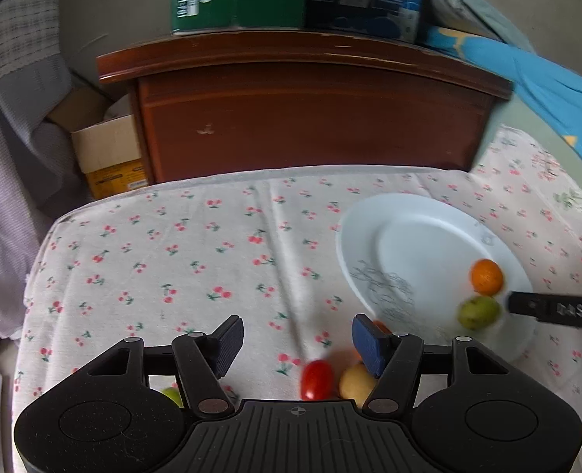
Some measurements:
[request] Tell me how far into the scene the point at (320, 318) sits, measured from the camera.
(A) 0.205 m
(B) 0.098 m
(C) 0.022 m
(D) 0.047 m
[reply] A
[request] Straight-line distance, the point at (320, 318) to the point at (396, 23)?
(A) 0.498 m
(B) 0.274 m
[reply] A
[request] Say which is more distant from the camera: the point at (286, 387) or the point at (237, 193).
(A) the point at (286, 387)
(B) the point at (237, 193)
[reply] B
